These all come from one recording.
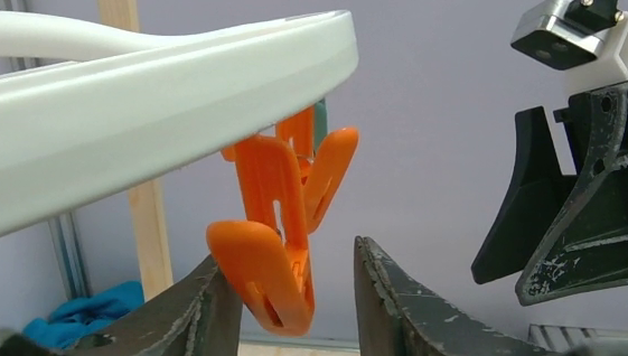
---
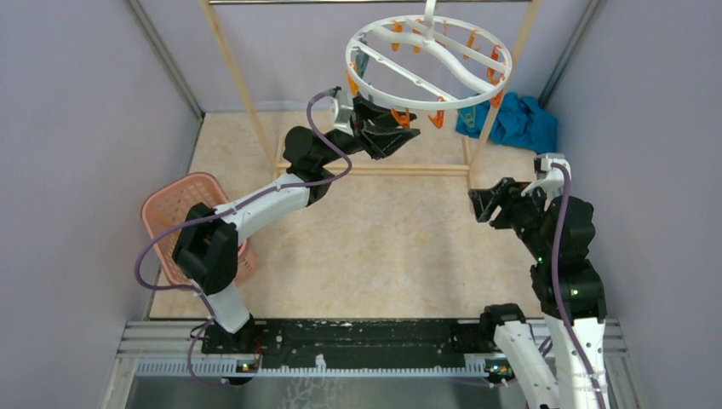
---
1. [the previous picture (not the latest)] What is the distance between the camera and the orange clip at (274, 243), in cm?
10 centimeters
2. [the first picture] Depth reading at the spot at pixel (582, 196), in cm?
25 centimeters
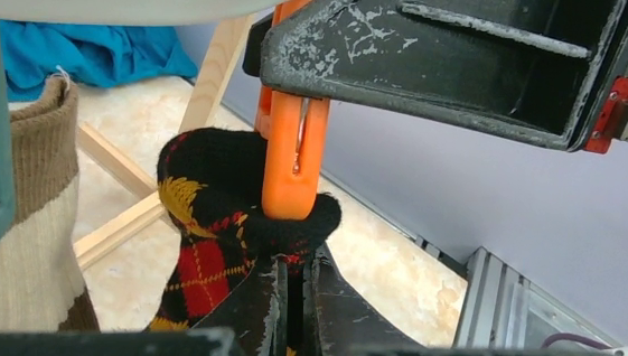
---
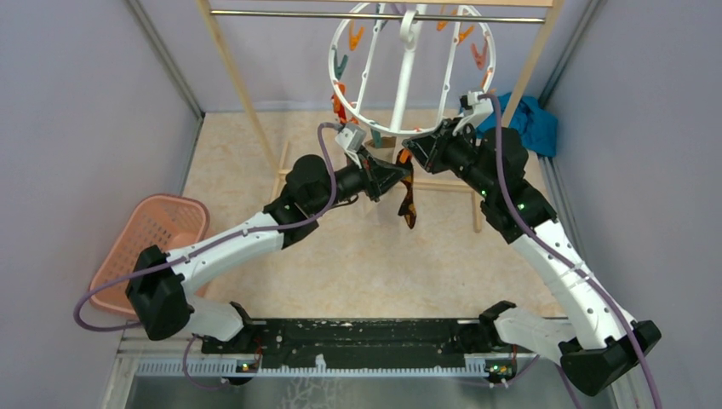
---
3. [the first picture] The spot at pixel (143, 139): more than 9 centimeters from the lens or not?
No
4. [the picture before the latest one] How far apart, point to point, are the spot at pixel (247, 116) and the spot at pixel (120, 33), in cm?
21 centimeters
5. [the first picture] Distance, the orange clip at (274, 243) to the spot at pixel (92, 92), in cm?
5 centimeters
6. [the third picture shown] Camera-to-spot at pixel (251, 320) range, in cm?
8 centimeters
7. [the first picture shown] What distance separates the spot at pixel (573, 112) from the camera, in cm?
30 centimeters
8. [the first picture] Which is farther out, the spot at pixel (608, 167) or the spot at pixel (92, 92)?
The spot at pixel (608, 167)
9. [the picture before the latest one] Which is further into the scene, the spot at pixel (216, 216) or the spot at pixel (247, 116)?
The spot at pixel (247, 116)
